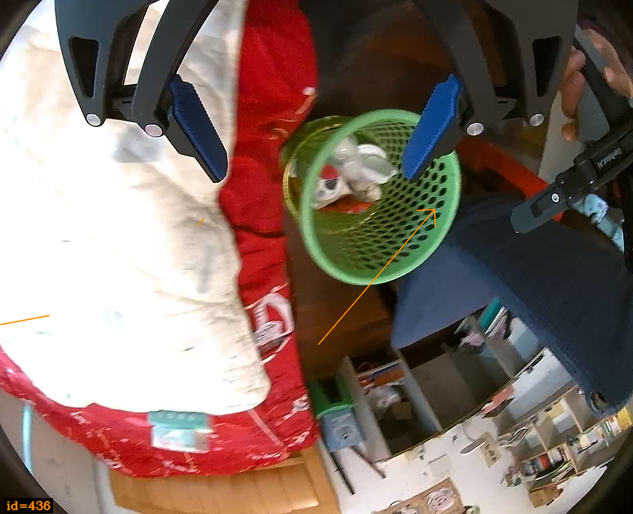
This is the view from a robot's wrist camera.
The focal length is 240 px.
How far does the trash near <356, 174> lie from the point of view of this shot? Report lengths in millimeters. 479 millimeters.
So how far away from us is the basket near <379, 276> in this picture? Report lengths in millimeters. 391 millimeters.
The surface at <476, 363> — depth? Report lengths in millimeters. 1698 millimeters.
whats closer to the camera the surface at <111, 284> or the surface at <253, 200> The surface at <111, 284>.
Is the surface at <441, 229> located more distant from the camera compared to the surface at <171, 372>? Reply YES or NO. YES.
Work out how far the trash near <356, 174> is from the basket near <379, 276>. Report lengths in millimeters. 217 millimeters.
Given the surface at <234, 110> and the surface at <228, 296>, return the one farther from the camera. The surface at <228, 296>.
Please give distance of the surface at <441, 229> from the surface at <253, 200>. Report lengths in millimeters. 315 millimeters.
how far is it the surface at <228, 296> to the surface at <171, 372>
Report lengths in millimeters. 166 millimeters.
